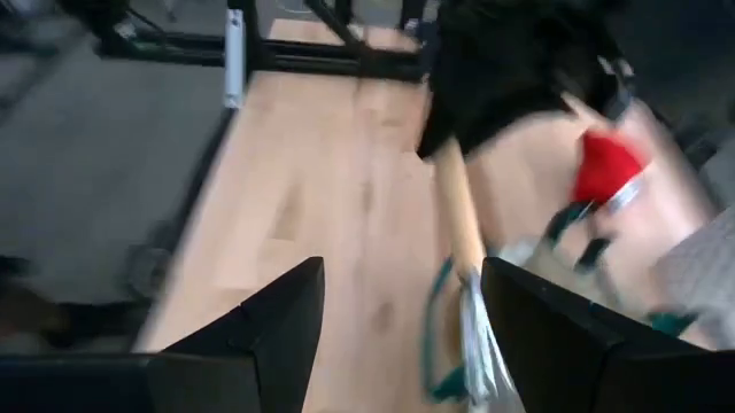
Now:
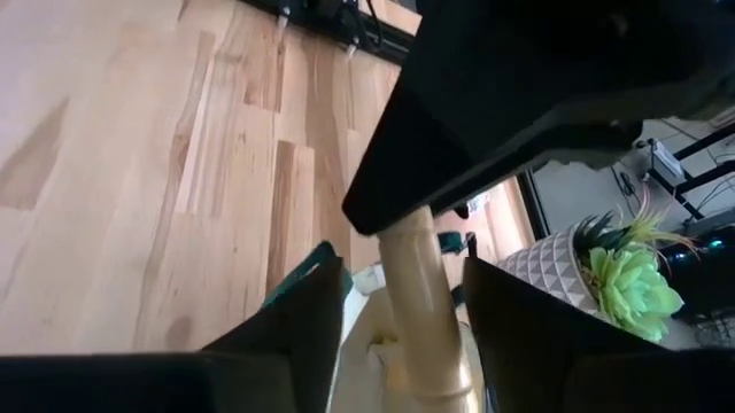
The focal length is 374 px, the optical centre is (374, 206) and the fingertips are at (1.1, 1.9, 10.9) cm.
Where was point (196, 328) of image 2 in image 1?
[394, 310]
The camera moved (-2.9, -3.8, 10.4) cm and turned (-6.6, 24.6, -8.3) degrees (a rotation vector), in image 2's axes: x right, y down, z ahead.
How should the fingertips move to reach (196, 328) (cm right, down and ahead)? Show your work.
Same point in image 1: (394, 310)
Lens distortion: small
Without the rotation = (394, 310) rotated by (6.6, -24.6, 8.3) degrees = (215, 260)
Shift in y = 260 − 328 = -68 px
Pixels from centre = 260 − 206 = 54 px
Depth = (focal length × move down − pixels from centre × move ahead) ÷ shift = (374 × (-3.8) − 54 × 10.4) ÷ (-68) = (-1421.2 − 561.6) ÷ (-68) = -1982.8 ÷ (-68) = 29.2 cm
Right of the camera ≈ -14.0 cm
Down from the camera ≈ 9.6 cm
Offset = (right, down, depth) − fingertips = (-14.0, 9.6, 29.2) − (1.1, 1.9, 10.9) = (-15.1, 7.7, 18.3) cm
Between the fingers? no
